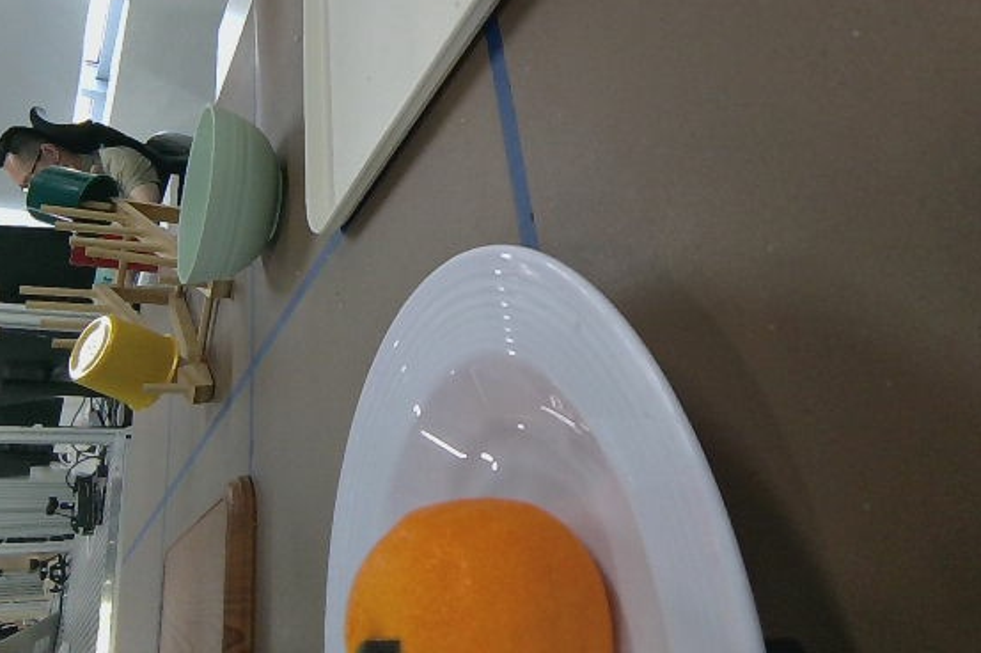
To place the yellow cup at the plate at (513, 387), which direction across the image would it travel, left or right?
(1) right (2) left

1

Please say whether the orange at (474, 574) appears left or right of the yellow cup in the photo.
(1) right (2) left

1

With the plate at (513, 387) as the fixed target, is the orange at (474, 574) moved down or up in the image?
(1) up (2) down

1

From this view, does the yellow cup appear narrower than 6 cm?
(1) Yes (2) No

2

